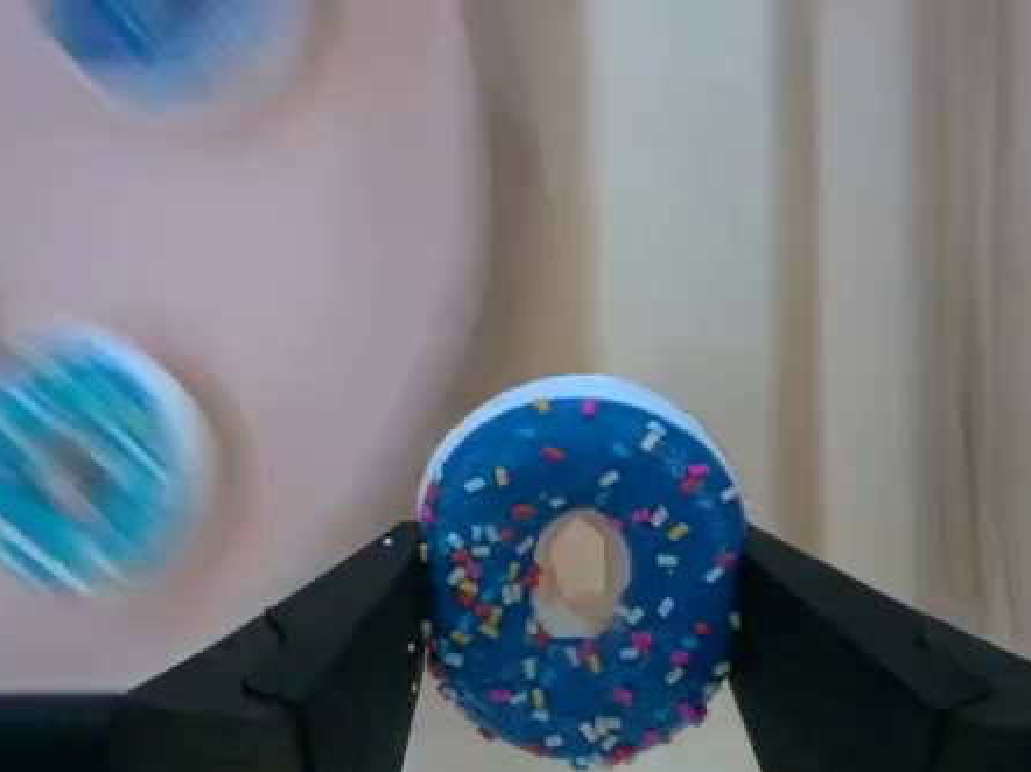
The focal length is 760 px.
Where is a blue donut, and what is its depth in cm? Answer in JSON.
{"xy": [577, 451], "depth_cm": 9.0}
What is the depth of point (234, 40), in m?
0.142
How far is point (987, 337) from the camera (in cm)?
13.7
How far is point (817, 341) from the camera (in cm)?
14.0
